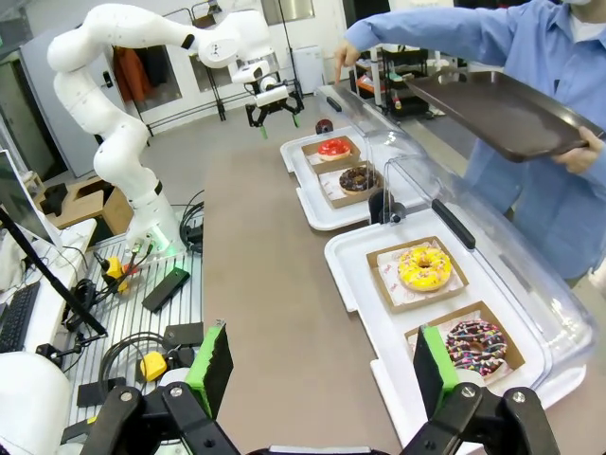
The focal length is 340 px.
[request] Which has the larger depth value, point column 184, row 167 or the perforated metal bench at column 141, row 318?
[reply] That's point column 184, row 167.
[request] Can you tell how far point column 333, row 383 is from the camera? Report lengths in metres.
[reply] I'd estimate 0.48m.
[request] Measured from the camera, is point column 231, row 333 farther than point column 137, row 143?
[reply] no
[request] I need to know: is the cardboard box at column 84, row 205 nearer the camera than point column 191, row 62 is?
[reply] yes
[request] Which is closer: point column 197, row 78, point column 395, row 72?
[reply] It's point column 395, row 72.
